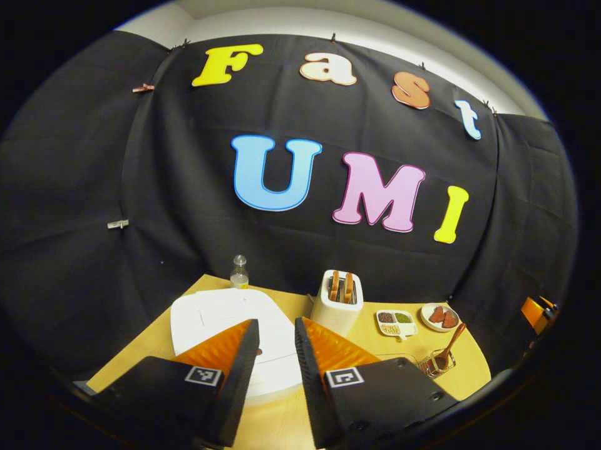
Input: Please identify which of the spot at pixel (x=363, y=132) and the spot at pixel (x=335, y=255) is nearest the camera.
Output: the spot at pixel (x=363, y=132)
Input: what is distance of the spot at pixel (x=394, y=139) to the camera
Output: 62.1 centimeters
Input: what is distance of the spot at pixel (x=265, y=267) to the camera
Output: 77.3 centimeters
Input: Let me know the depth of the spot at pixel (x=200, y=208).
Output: 70.6 centimeters
